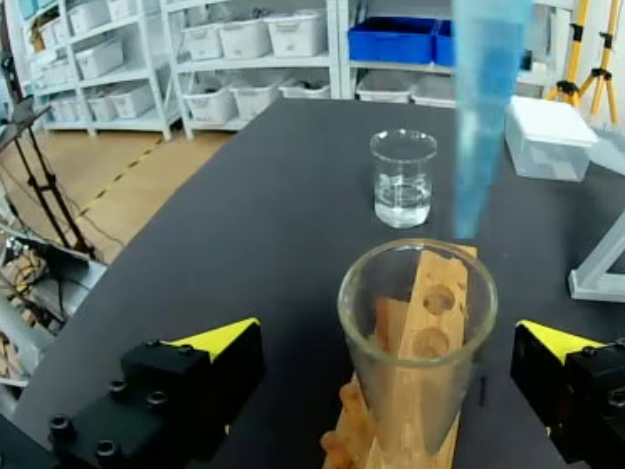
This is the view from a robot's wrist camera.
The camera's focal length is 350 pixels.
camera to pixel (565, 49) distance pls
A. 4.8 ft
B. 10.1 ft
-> A.
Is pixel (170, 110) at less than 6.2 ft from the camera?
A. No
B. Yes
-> A.
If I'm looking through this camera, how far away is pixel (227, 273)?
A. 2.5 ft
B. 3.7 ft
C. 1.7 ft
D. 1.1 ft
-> D.
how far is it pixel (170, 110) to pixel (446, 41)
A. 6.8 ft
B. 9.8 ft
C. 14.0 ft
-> A.
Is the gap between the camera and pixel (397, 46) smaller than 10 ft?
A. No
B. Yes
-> B.
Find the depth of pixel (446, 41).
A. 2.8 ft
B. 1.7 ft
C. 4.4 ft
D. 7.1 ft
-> C.
